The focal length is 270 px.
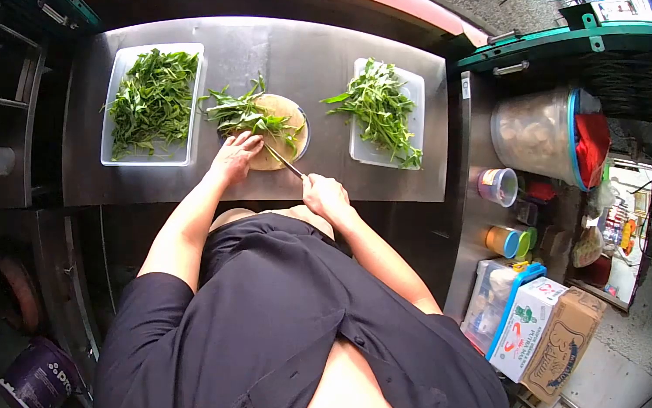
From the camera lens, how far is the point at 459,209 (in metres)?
0.996

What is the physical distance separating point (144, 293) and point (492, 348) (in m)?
1.238

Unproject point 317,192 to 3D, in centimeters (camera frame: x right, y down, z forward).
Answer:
(-1.9, -2.6, 59.0)

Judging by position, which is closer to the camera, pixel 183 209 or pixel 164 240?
pixel 164 240

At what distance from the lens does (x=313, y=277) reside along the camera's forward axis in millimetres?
326

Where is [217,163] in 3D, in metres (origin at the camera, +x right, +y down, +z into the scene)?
(-0.267, -0.104, 0.625)

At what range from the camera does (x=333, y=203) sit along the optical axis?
564 millimetres

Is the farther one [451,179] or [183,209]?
[451,179]

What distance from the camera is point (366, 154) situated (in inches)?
33.09

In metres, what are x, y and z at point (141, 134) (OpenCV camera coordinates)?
(-0.513, -0.206, 0.605)

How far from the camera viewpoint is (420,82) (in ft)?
2.843

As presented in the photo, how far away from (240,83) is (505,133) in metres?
0.992

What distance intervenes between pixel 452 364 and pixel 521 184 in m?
1.170

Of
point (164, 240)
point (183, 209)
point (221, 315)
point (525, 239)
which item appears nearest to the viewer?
point (221, 315)

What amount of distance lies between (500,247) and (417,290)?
29.66 inches

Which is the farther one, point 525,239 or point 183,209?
point 525,239

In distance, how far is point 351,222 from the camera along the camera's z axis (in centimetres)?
53.6

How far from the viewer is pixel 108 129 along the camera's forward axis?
549 millimetres

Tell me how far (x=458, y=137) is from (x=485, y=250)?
525mm

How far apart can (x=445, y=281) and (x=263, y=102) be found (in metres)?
0.989

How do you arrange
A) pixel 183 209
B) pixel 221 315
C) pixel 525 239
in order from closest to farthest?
pixel 221 315 < pixel 183 209 < pixel 525 239

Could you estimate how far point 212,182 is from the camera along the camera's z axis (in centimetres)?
54.2

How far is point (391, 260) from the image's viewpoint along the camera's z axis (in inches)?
19.52
